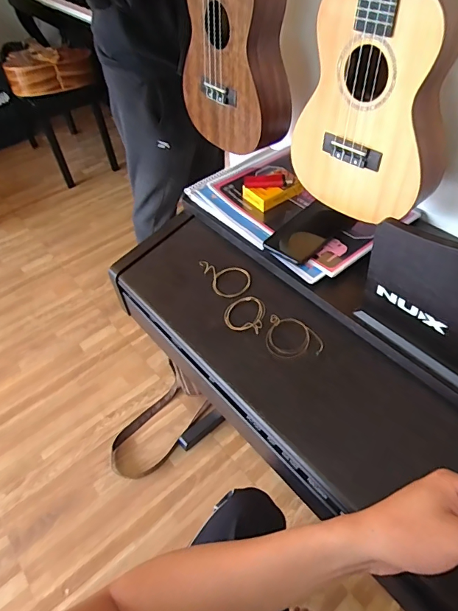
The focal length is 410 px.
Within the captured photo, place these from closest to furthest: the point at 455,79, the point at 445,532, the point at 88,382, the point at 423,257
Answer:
the point at 445,532
the point at 423,257
the point at 455,79
the point at 88,382

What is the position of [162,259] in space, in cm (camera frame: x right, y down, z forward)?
(-11.2, -7.7, 70.8)

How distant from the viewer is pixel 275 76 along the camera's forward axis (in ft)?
2.078

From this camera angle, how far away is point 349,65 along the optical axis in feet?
1.584

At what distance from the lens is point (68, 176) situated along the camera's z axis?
95.47 inches

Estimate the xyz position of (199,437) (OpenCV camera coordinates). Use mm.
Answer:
(-88, 407, 1263)

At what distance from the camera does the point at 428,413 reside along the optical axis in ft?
1.510

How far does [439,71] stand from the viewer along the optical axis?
450mm

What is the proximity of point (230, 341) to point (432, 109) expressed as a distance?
38.9 cm

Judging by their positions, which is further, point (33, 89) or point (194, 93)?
point (33, 89)

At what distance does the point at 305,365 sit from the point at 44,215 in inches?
80.17

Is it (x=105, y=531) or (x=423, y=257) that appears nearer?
(x=423, y=257)

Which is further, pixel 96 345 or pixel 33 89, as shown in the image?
pixel 33 89

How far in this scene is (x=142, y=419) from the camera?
4.411 ft

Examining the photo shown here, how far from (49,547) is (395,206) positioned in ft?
3.909

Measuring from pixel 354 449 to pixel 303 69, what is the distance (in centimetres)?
62.4

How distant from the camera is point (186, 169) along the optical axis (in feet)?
4.348

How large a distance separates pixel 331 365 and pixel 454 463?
17.5 centimetres

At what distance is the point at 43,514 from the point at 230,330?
3.136 feet

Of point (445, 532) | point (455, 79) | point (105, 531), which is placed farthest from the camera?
point (105, 531)

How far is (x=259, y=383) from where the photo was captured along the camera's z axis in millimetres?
549

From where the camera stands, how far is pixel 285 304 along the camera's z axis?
60.2 cm

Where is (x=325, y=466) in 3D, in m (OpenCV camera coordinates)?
(0.112, 0.187, 0.469)
